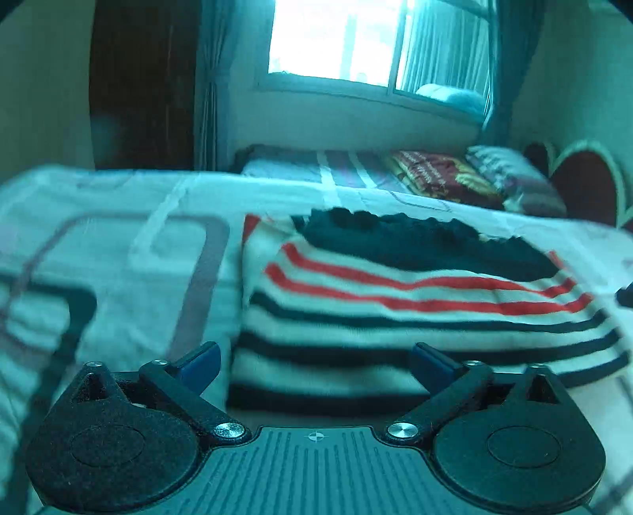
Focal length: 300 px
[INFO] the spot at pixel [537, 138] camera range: 1578 mm
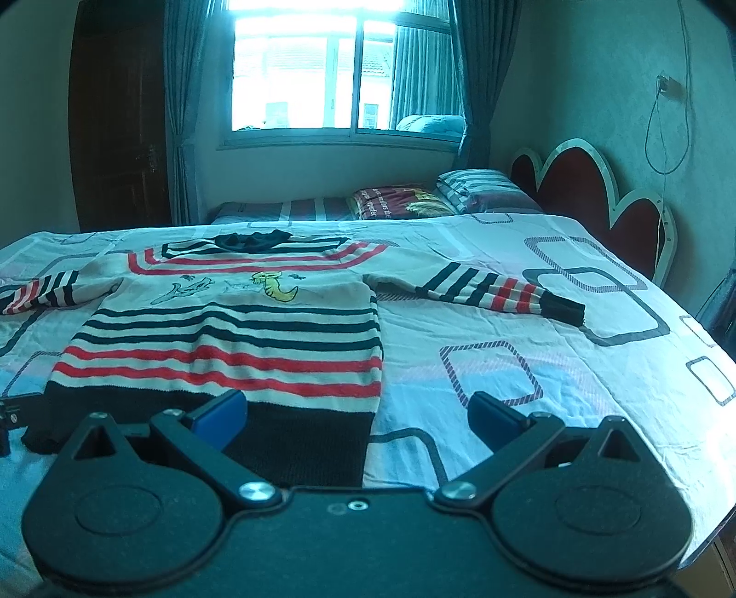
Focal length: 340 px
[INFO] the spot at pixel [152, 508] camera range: 45 mm
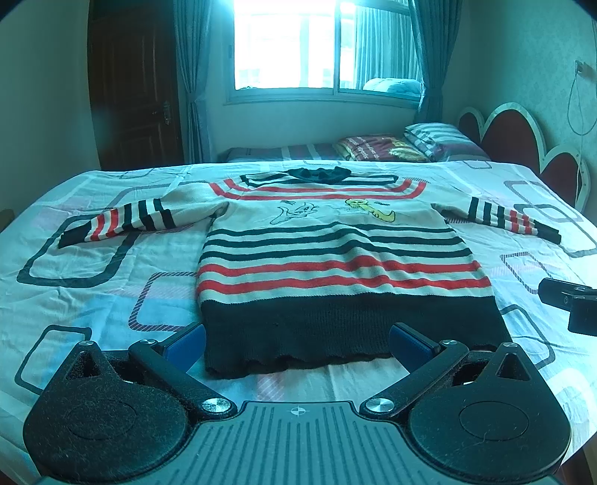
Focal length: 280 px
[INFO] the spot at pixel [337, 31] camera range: 1654 mm
